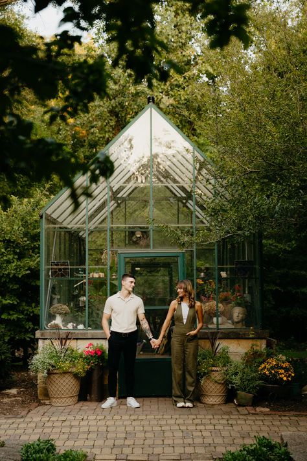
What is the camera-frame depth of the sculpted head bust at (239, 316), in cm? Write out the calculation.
Edges: (238, 306), (238, 327)
Physical span parallel to the image plane ≈ 33.9 cm
Span in the image = 327 - 306 = 21 px
Focal length ≈ 620 px
Distance from the camera = focal length · physical span / span in the image = 620 · 33.9 / 21 = 1000.9 cm
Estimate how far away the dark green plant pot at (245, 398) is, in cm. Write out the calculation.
Edges: (235, 397), (252, 401)
Physical span parallel to the image plane ≈ 25.7 cm
Span in the image = √((252 - 235)² + (401 - 397)²) = 17 px
Distance from the camera = focal length · physical span / span in the image = 620 · 25.7 / 17 = 937.3 cm
